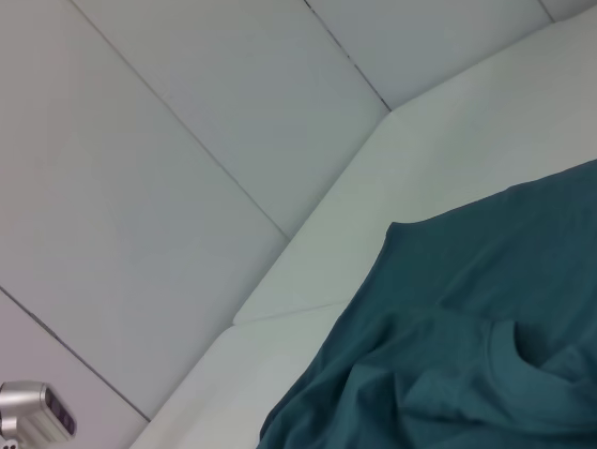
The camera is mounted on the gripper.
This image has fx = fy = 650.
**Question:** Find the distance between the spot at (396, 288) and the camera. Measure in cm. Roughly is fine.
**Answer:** 71

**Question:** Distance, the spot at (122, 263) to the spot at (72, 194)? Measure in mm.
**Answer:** 127

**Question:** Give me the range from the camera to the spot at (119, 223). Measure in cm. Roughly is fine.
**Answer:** 102

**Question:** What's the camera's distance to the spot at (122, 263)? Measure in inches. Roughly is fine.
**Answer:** 40

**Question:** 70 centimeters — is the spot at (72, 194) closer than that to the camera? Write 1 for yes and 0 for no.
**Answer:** 0

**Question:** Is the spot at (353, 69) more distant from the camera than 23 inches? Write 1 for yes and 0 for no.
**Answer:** 1

